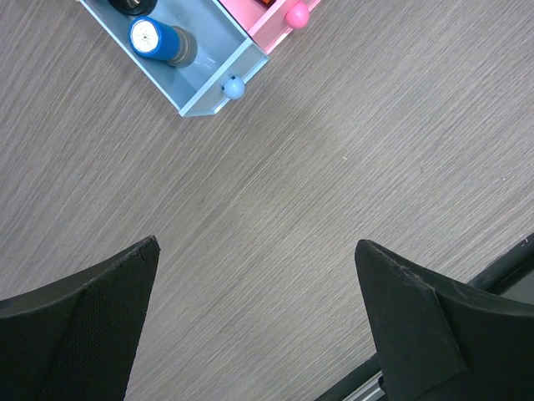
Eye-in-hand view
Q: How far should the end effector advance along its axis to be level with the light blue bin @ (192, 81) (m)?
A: 0.20 m
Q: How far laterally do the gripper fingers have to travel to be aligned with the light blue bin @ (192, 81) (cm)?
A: left by 7 cm
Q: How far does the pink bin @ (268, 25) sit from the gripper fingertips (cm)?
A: 17 cm
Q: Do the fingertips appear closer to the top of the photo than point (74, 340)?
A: yes
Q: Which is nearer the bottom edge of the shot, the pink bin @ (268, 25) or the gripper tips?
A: the gripper tips
